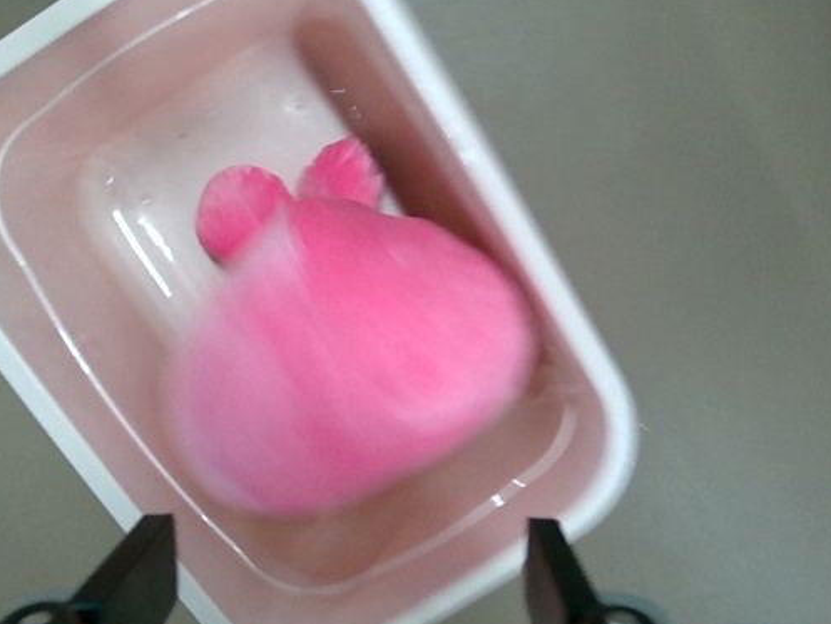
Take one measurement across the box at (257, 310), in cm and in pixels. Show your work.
Actual span ~ 24.5 cm
Edge pixels: (57, 444), (492, 154)
Span in pixels = sqrt((492 - 57)**2 + (444 - 154)**2) = 523 px
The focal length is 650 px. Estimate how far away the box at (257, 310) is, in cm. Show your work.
Distance = focal length * actual span / span in pixels = 650 * 24.5 / 523 = 30.4 cm
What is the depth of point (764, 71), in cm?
42.8
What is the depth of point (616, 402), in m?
0.312
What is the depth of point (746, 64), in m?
0.426
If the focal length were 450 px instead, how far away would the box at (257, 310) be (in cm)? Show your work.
Distance = focal length * actual span / span in pixels = 450 * 24.5 / 523 = 21.1 cm
